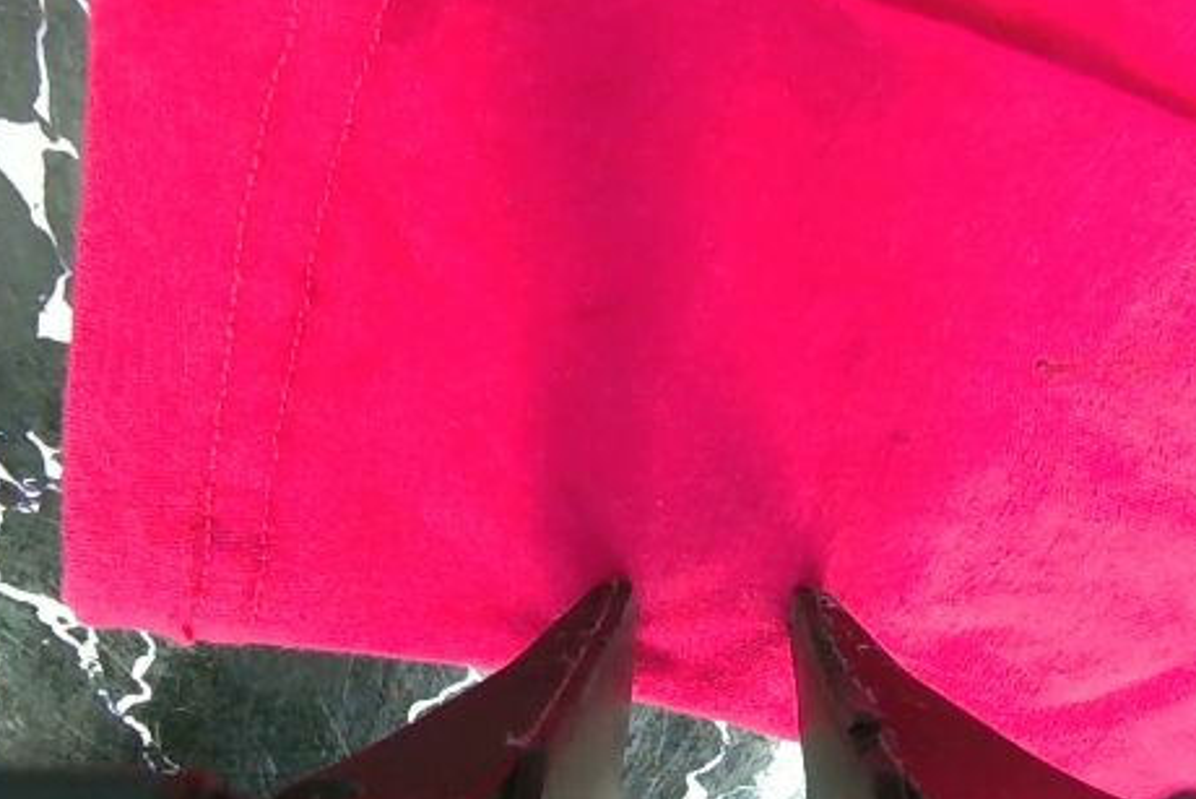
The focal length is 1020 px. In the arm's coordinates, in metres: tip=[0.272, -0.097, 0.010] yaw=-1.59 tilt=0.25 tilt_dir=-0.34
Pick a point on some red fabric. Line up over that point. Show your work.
Red fabric: at (1012, 248)
Spot straight below the gripper: (706, 612)
Gap right in the picture ≈ 0.036 m
Gap up in the picture ≈ 0.056 m
Picture right, in the arm's axes = (cos(yaw), sin(yaw)) = (cos(-1.59), sin(-1.59)) = (-0.019, -1.000)
Picture up, in the arm's axes = (-sin(yaw), cos(yaw)) = (1.000, -0.019)
Move = gap right · picture right + gap up · picture up = 0.036 · (-0.019, -1.000) + 0.056 · (1.000, -0.019) = (0.055, -0.037) m
Target = tip + move = (0.272, -0.097) + (0.055, -0.037) = (0.327, -0.134) m
Length of the move = √(0.055² + (-0.037)²) = 0.066 m
Lined up already (within 0.02 m)? 0.066 ≥ 0.02, so no
